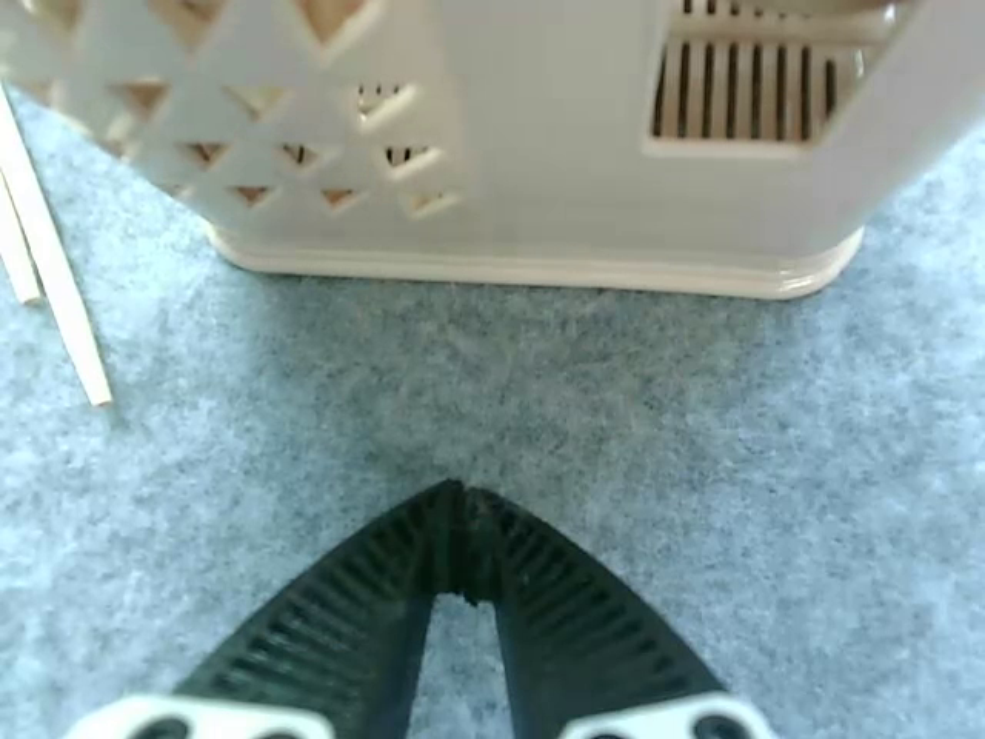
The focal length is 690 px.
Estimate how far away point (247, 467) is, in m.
0.148
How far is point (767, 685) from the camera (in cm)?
13.1
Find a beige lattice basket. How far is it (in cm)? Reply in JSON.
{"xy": [539, 171], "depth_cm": 10.4}
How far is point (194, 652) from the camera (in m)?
0.142
